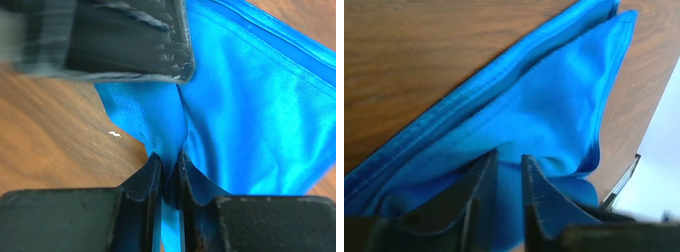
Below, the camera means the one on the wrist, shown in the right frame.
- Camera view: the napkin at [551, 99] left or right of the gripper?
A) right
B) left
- A)
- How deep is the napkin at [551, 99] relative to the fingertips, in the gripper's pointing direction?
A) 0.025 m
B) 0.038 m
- B)
